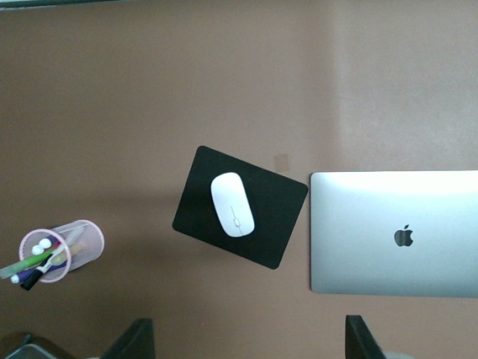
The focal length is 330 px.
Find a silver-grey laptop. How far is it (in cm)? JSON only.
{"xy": [400, 233], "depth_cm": 53.9}
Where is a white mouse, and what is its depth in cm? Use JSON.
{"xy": [232, 208], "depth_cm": 55.4}
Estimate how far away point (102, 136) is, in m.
0.593
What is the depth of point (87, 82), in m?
0.583
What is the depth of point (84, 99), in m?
0.588
